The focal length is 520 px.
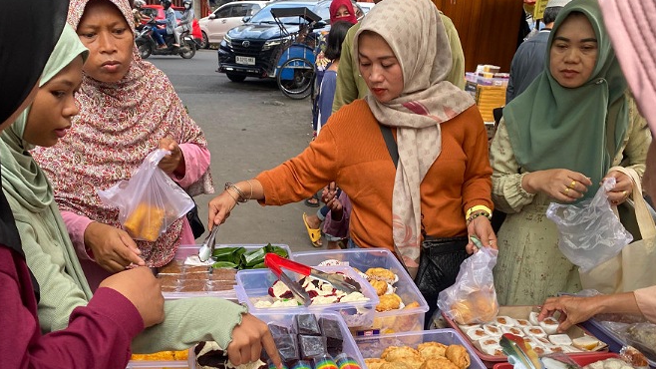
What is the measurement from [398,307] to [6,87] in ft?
4.64

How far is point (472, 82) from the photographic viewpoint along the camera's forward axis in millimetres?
5343

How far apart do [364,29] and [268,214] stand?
3757 millimetres

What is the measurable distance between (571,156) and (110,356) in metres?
2.06

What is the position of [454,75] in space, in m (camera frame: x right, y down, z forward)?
(0.72, -0.63, 3.04)

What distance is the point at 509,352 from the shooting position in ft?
5.04

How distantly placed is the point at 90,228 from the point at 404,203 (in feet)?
3.92

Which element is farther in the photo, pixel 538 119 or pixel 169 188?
pixel 538 119

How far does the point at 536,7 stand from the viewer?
129 inches

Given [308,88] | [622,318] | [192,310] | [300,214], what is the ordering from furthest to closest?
[308,88] > [300,214] > [622,318] > [192,310]

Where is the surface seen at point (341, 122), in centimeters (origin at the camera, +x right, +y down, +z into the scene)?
(6, -27, 224)

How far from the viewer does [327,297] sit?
1767 mm

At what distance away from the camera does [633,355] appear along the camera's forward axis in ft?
5.88

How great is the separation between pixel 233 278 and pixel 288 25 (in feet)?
36.7

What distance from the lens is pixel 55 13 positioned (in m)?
1.00

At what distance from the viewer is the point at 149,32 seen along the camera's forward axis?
16063 millimetres

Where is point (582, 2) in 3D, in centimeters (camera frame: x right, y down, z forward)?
(106, -76, 223)

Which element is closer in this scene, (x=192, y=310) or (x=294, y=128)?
(x=192, y=310)

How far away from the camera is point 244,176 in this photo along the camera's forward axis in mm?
6464

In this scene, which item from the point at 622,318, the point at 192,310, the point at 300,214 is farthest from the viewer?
the point at 300,214

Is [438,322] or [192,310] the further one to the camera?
[438,322]

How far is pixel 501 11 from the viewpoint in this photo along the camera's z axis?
559cm

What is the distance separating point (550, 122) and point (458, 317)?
993mm
